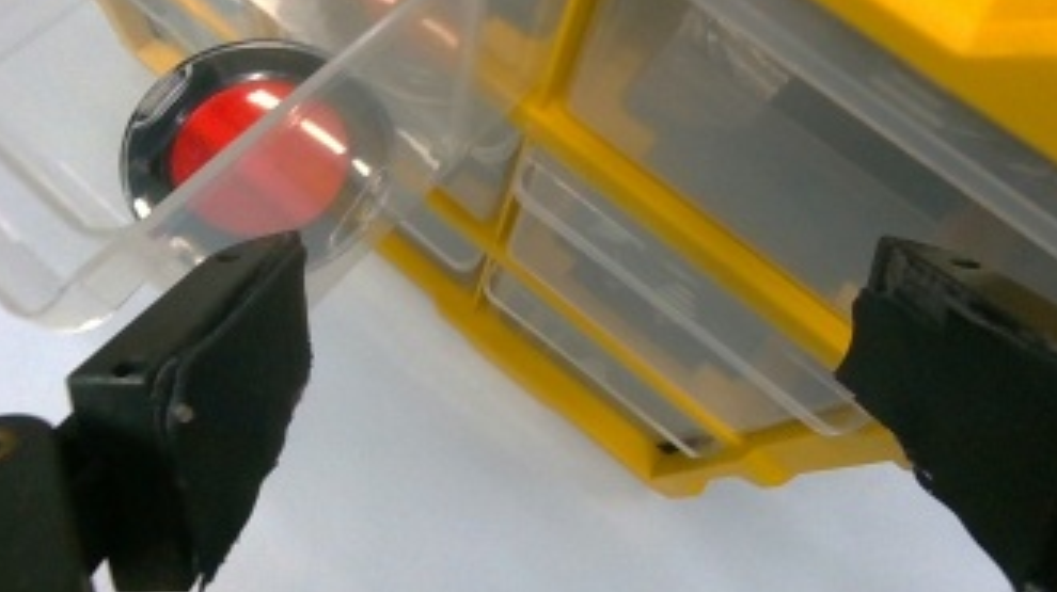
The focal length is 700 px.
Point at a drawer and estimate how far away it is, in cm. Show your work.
Pixel: (590, 254)
Edge pixels: (521, 202), (822, 430)
Size in pixels = √((822 - 521)² + (430 - 202)²) = 378 px
Real size ≈ 10.5 cm
Distance = focal length · real size / size in pixels = 700 · 10.5 / 378 = 19.4 cm
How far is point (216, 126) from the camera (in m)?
0.166
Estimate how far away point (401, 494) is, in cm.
34.7
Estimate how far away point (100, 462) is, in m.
0.064
